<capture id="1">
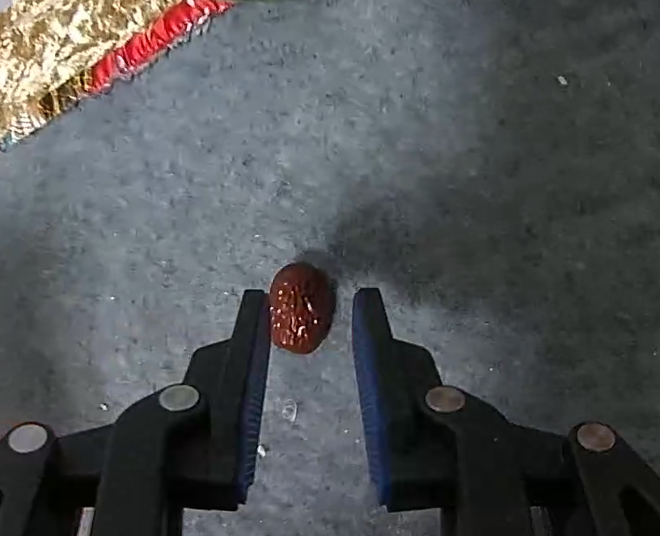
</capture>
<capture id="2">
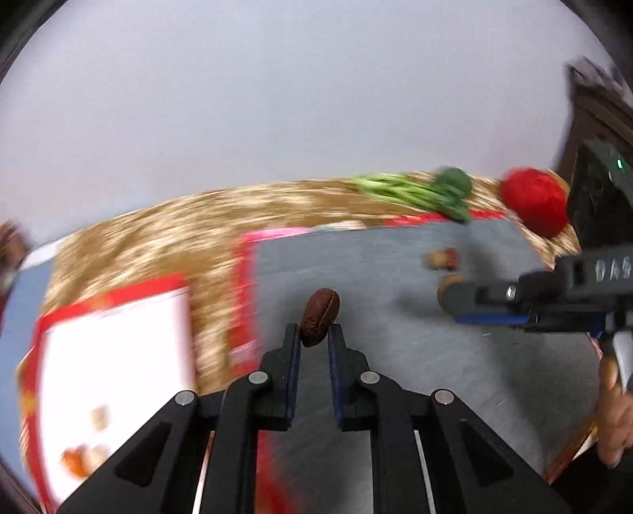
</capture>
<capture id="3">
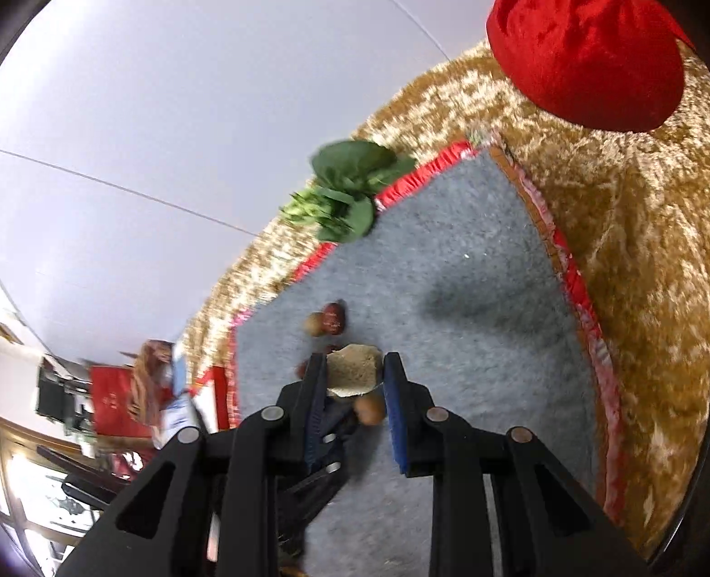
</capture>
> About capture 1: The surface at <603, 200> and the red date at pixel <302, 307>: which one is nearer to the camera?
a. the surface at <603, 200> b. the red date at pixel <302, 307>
a
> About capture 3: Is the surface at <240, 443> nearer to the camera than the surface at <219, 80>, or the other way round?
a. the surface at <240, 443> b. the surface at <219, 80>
a
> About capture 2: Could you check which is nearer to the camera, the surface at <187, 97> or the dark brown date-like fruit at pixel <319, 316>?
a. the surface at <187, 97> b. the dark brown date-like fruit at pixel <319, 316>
b
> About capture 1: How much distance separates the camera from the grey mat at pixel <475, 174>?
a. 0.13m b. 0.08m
a
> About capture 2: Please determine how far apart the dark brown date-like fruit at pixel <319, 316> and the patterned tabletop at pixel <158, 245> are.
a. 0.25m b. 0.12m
a
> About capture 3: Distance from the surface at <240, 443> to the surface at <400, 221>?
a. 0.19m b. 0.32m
a
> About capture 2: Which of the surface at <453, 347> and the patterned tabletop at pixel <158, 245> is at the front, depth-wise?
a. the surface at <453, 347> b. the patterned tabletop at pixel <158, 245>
a
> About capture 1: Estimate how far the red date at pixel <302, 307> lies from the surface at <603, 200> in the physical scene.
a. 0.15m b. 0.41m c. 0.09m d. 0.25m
c
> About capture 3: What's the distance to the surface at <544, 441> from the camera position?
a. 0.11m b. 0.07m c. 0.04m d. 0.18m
a
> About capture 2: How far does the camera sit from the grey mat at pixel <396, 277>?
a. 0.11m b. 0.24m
b
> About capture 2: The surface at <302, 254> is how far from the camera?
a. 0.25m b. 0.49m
a
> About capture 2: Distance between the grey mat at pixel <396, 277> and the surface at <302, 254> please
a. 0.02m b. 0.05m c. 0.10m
c
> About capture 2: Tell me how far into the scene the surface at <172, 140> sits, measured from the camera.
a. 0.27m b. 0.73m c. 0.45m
a
